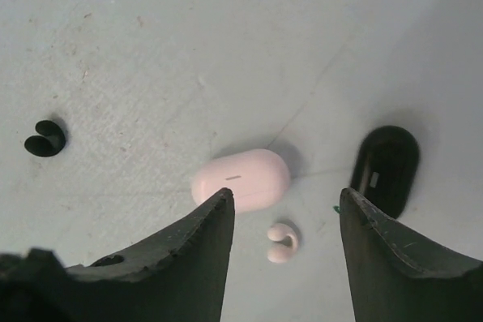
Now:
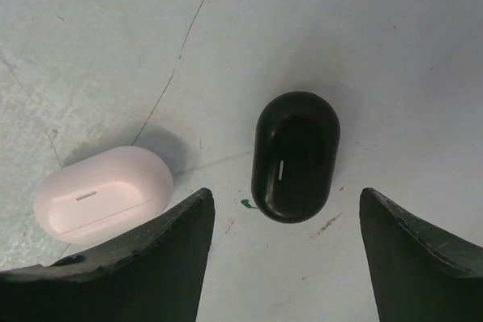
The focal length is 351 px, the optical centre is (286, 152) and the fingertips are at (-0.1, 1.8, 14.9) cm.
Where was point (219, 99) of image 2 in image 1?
[333, 125]
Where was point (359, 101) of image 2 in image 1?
[436, 140]
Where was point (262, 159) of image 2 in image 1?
[360, 171]
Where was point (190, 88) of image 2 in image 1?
[314, 114]
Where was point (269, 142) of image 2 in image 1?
[366, 160]
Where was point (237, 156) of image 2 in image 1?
[338, 170]
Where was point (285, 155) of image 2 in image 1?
[378, 170]
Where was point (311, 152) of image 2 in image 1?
[398, 170]
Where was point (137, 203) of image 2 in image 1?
[265, 190]
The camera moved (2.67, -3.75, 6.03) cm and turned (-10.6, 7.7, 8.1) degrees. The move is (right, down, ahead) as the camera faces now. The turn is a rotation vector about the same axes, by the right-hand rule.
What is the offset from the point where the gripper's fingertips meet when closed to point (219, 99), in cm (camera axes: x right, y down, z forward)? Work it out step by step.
In image 1: (333, 125)
Lens distortion: small
Without the rotation = (333, 125) rotated by (10.6, -7.7, -8.1) degrees = (277, 55)
Disparity in x = 277 - 219 = 58 px
Pixels from centre = 277 - 286 = -9 px
Depth = (focal length * move right - pixels from centre * move ahead) / disparity = (351 * 2.67 - (-9) * 6.03) / 58 = (937.17 - (-54.27)) / 58 = 991.44 / 58 = 17.1 cm
Right of the camera = (x - centre x) * depth / focal length = (219 - 286) * 17.1 / 351 = -3.3 cm
Down from the camera = (y - centre y) * depth / focal length = (99 - 152) * 17.1 / 351 = -2.6 cm
Offset = (right, down, depth) - fingertips = (-3.3, -2.6, 17.1) - (-0.1, 1.8, 14.9) = (-3.2, -4.4, 2.2) cm
Is that point where the fingertips would close? no
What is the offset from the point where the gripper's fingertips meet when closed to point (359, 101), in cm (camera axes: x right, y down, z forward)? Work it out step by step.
In image 1: (436, 140)
Lens distortion: small
Without the rotation = (436, 140) rotated by (10.6, -7.7, -8.1) degrees = (379, 58)
Disparity in y = 58 - 101 = -43 px
Pixels from centre = 58 - 152 = -94 px
Depth = (focal length * move down - pixels from centre * move ahead) / disparity = (351 * (-3.75) - (-94) * 6.03) / (-43) = (-1316.25 - (-566.82)) / (-43) = -749.43 / (-43) = 17.4 cm
Right of the camera = (x - centre x) * depth / focal length = (359 - 286) * 17.4 / 351 = 3.6 cm
Down from the camera = (y - centre y) * depth / focal length = (101 - 152) * 17.4 / 351 = -2.5 cm
Offset = (right, down, depth) - fingertips = (3.6, -2.5, 17.4) - (-0.1, 1.8, 14.9) = (3.7, -4.3, 2.5) cm
Is that point where the fingertips would close? no
